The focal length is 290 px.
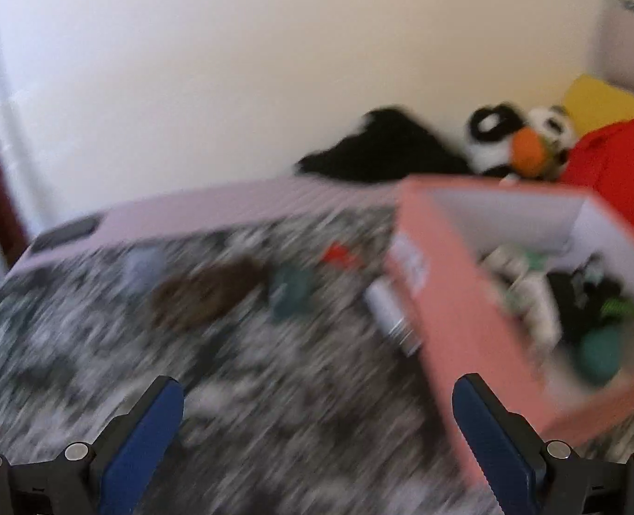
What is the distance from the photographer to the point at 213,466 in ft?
0.735

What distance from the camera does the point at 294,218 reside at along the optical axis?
0.497 m

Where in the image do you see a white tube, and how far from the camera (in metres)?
(390, 313), 0.324 metres

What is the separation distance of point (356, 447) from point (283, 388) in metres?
0.091

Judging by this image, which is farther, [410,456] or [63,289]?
[63,289]

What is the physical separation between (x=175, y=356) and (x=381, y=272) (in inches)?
10.58

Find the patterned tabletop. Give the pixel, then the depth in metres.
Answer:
(273, 428), 0.254 metres

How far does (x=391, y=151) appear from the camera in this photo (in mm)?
597

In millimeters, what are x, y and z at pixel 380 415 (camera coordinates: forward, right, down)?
(259, 59, 144)

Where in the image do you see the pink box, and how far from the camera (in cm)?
[459, 335], 23.9 cm

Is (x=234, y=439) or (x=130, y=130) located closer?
(x=234, y=439)

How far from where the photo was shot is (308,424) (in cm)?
25.7

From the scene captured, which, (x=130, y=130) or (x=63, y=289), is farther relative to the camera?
(x=130, y=130)

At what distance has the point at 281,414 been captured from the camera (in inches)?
10.42

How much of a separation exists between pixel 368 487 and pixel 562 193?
1.415ft

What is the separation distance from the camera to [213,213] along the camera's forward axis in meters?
0.522

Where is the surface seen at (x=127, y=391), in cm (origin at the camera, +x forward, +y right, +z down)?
(27.4, -20.6, 14.2)

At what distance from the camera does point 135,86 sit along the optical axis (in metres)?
0.506

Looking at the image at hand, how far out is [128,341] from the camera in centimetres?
32.4

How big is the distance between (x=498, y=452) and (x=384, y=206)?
1.552 feet
